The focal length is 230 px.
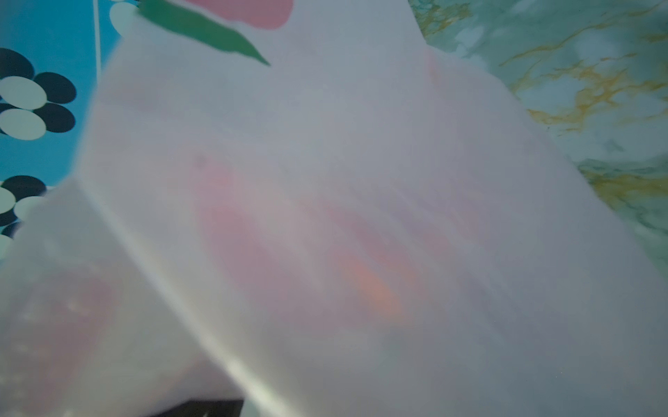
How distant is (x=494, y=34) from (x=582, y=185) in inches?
4.77

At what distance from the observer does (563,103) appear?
0.507 feet

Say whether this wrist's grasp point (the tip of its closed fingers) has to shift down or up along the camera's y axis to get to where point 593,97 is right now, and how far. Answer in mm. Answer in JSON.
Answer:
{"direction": "up", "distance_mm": 113}

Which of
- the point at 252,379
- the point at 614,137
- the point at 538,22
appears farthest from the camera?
the point at 538,22

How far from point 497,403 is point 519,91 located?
0.183 metres

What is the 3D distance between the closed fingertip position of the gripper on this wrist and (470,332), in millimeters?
96

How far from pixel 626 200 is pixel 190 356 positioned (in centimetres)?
25.3

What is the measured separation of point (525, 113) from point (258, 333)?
21.7cm

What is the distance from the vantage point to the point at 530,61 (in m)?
0.166

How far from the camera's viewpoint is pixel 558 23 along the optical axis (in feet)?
0.514

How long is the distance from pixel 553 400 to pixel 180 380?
189 mm

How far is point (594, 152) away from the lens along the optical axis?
146mm

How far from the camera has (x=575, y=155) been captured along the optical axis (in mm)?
151

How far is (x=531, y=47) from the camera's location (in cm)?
16.5

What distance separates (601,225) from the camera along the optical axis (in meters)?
0.142

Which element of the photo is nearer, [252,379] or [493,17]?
[252,379]

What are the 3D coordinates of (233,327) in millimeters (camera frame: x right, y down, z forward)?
(-63, 62, 122)

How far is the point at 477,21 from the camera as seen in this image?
0.187m

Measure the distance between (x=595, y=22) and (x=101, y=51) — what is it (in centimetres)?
54.7

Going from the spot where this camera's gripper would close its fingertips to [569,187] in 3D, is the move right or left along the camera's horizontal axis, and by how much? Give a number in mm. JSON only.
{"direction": "right", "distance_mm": 141}

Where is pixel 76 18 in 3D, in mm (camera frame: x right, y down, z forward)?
(-364, -226, 308)

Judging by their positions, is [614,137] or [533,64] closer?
[614,137]

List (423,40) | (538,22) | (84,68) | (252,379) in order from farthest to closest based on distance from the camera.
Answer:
(84,68)
(423,40)
(538,22)
(252,379)

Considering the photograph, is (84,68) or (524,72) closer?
(524,72)

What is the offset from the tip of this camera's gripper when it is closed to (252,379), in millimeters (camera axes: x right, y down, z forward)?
(-46, 27, 15)

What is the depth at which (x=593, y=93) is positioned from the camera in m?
0.146

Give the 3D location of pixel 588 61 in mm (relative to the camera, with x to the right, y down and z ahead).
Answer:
(149, -84, 148)
